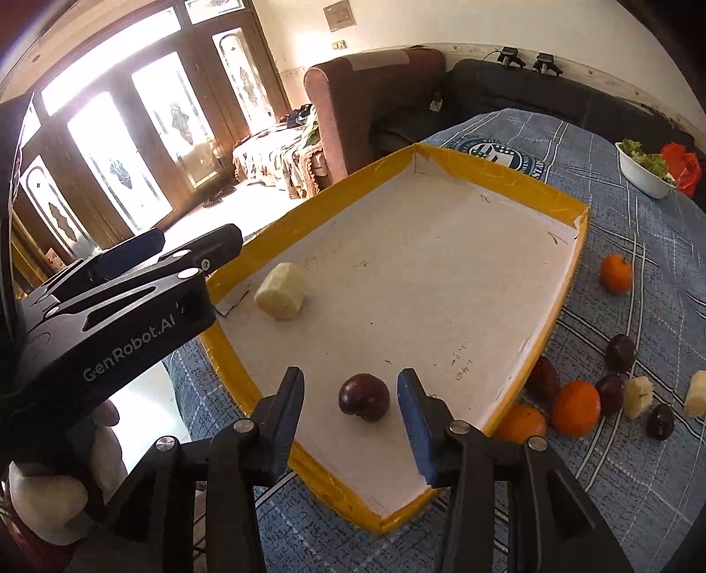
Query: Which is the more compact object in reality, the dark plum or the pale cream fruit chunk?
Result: The dark plum.
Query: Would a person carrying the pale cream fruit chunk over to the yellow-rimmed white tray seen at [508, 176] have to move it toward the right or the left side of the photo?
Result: Right.
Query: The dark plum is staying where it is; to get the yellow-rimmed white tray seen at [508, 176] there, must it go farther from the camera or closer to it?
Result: Closer.
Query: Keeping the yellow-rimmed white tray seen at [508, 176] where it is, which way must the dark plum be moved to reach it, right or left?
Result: Right.
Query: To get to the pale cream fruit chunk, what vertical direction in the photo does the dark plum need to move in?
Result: Up.
